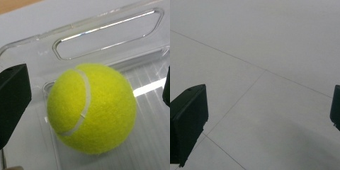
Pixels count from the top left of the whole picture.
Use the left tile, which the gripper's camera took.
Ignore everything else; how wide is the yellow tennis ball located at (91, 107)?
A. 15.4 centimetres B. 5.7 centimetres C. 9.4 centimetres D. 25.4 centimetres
B.

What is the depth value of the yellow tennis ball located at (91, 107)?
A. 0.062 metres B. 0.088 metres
B.

